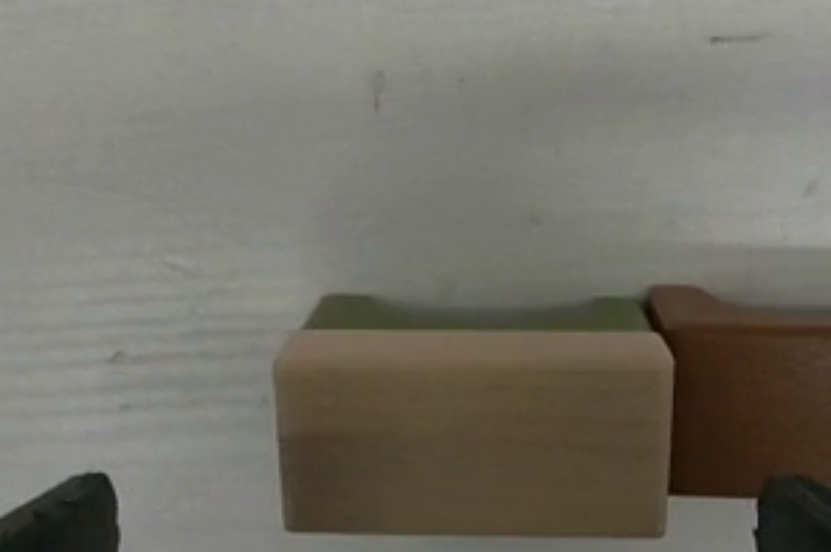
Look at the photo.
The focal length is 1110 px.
Please work out how wide the tan block at (x=415, y=429) is. Roughly is fine.
Roughly 3 cm.

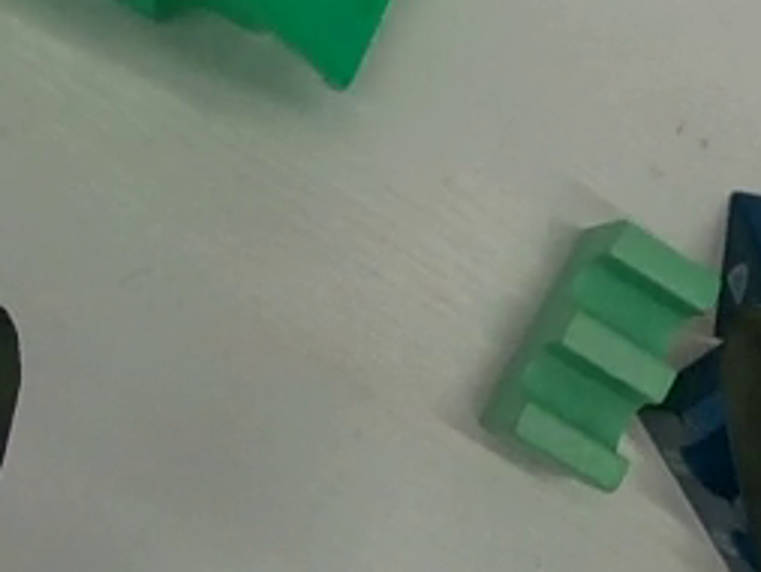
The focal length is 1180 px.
Please work out how wide the green notched block at (x=594, y=359) is. Roughly is fine.
Roughly 4 cm.

